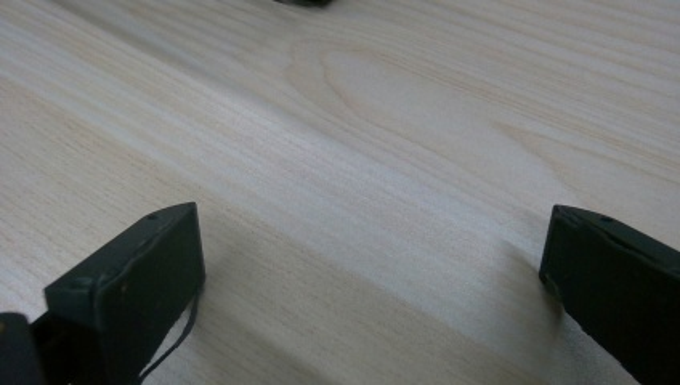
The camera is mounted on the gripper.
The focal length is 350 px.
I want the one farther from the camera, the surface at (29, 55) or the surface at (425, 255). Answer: the surface at (29, 55)
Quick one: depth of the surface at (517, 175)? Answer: 11.2 cm
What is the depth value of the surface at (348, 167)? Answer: 11.4 cm
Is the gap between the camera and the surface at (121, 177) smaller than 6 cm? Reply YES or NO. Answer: NO
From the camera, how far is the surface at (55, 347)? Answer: 4.8 cm
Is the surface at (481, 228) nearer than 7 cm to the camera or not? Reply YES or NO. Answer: NO
